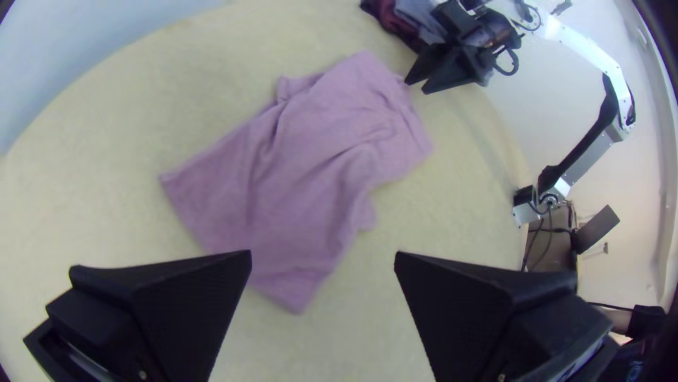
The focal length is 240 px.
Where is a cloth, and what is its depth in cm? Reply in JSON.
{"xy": [269, 194], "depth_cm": 22.5}
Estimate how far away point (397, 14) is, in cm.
38.2
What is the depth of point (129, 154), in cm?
18.1
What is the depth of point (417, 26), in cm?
39.7
